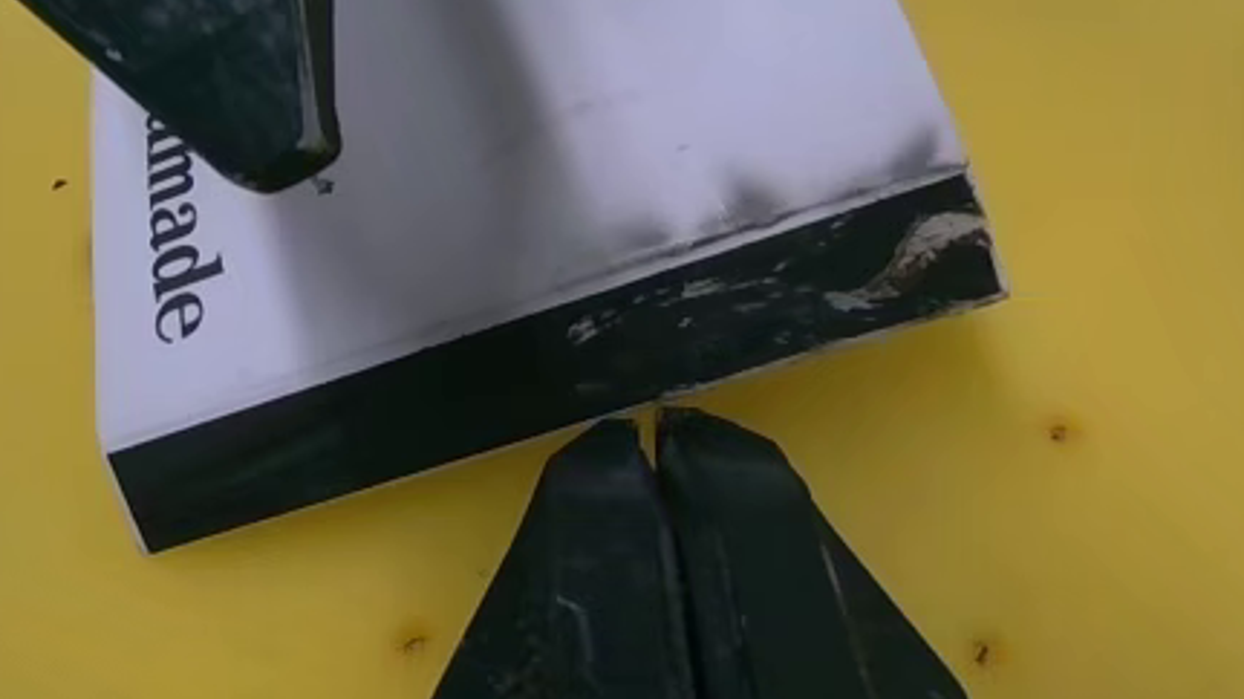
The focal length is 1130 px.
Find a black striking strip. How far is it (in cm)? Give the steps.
Location: (907, 258)
Edges: (134, 513), (984, 233)
Apparent size = sqrt((984 - 134)**2 + (513 - 233)**2) = 895 px
Actual size ~ 8.2 cm
Depth = focal length * actual size / apparent size = 1130 * 8.2 / 895 = 10.4 cm
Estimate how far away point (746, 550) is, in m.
0.073
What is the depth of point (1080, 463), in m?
0.105
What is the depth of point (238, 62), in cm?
6.1
